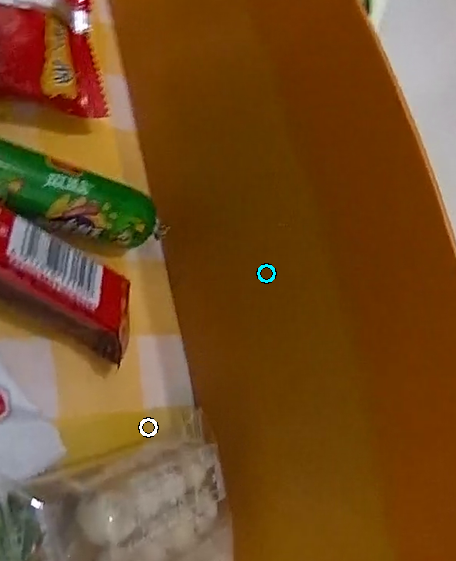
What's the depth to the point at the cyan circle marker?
Roughly 7 inches from the viewpoint.

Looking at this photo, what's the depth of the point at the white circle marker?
8 inches or so.

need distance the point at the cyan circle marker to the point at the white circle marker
They're about 3 inches apart.

